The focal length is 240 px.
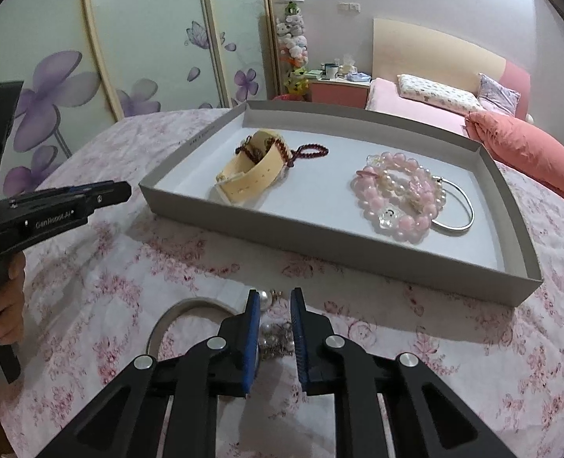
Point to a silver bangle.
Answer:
(182, 310)

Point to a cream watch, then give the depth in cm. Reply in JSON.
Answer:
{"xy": [252, 170], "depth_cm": 17.4}

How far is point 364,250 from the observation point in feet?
0.432

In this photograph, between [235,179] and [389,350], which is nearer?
[389,350]

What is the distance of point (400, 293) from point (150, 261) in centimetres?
18.0

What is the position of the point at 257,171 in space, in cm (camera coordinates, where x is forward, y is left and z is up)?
(17.7, 1.8, 4.3)

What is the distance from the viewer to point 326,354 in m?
0.069

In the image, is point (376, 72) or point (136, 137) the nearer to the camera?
point (136, 137)

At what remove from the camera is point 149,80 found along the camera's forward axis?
861mm

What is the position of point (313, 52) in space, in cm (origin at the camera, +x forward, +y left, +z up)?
(167.6, -28.0, 154.3)

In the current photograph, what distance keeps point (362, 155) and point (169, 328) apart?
0.239 metres

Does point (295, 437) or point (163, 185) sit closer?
point (295, 437)

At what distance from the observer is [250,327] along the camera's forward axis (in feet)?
0.268

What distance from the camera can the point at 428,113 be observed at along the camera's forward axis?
1.107 m

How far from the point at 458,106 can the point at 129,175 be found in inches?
70.06

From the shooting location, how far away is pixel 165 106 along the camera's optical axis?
102.3 cm

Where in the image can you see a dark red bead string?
(311,152)

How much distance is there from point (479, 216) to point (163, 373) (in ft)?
0.845

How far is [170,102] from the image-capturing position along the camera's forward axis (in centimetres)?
104.0

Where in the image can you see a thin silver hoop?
(463, 213)

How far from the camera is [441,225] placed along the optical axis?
0.163m
